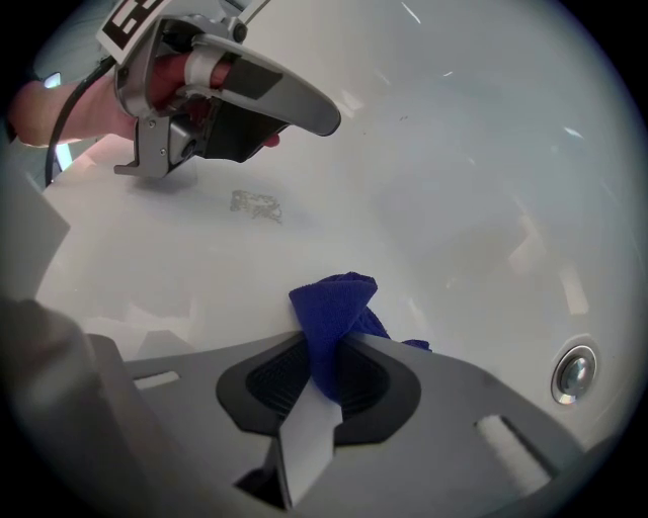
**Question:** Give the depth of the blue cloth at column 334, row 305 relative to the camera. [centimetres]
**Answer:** 10.0 centimetres

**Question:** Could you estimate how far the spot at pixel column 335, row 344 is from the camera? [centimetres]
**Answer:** 9.3 centimetres

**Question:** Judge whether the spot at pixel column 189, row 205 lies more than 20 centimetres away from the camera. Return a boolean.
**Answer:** false

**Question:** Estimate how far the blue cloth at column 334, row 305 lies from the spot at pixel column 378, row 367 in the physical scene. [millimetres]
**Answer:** 47 millimetres

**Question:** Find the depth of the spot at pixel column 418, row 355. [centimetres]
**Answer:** 6.2 centimetres

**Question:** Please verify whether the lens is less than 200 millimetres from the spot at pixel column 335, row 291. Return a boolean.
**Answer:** true

